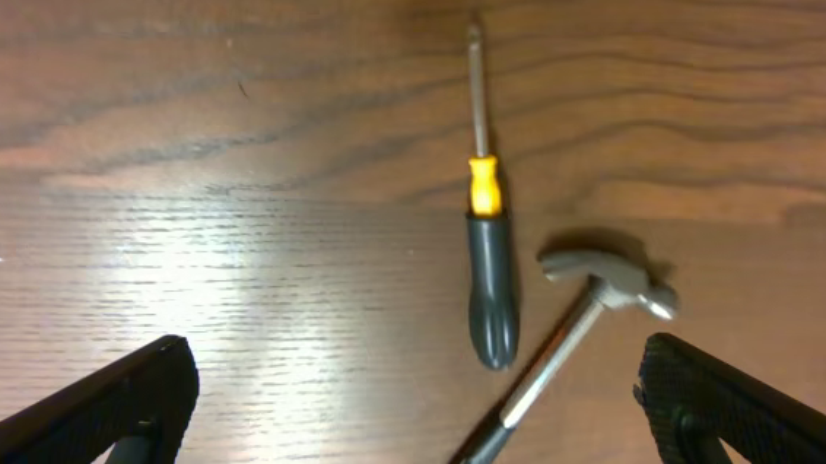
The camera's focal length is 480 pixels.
Input: To make the hammer at [619, 289] bump the screwdriver at [492, 302] by a sideways shove, should the shove go rightward or leftward, as the camera sees it?
A: rightward B: leftward
Output: B
Input: If the screwdriver at [492, 302] were pushed toward the right edge of the photo, would it get horizontally farther from the hammer at [619, 289]?
A: yes B: no
Output: B
